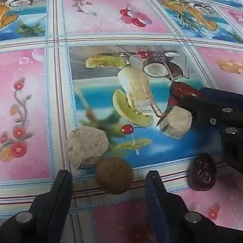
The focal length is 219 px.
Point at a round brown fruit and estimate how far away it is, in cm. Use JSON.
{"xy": [114, 174], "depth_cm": 11.9}
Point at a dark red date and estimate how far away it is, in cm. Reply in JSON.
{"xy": [202, 173], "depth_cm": 12.9}
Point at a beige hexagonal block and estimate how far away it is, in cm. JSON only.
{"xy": [86, 146], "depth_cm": 12.8}
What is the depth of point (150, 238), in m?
0.12
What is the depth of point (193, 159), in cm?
15.0
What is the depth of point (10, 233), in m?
0.06
